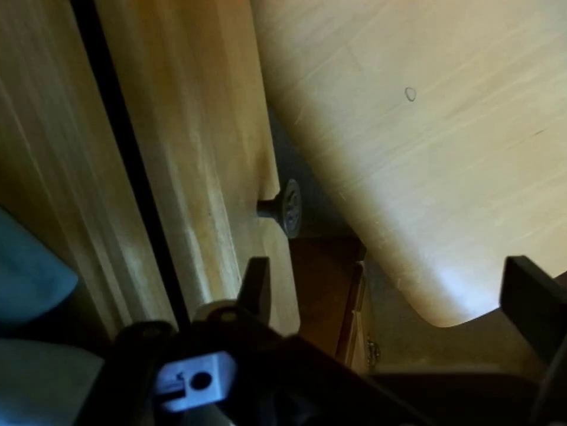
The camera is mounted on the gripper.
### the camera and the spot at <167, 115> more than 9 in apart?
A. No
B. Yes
A

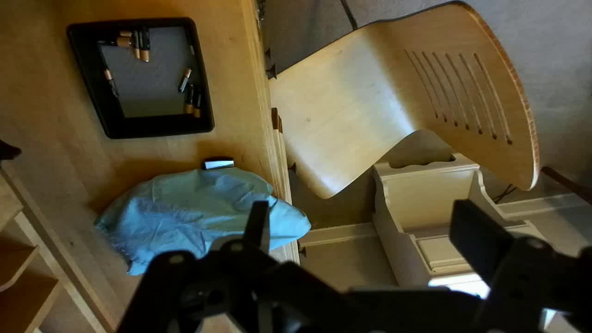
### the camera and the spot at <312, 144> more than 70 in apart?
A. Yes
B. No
B

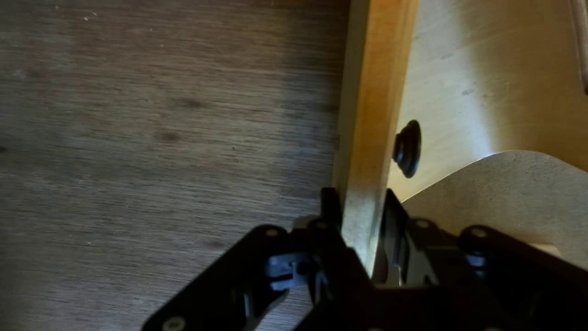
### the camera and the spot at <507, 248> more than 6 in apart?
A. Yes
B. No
B

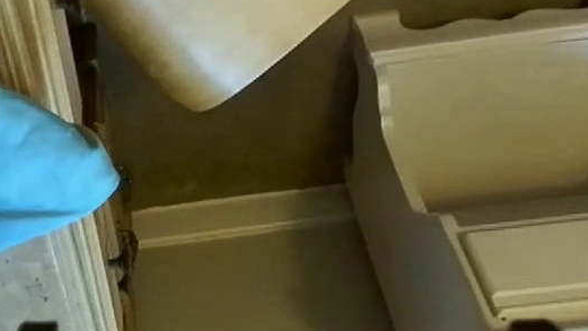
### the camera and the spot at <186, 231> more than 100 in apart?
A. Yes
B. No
B

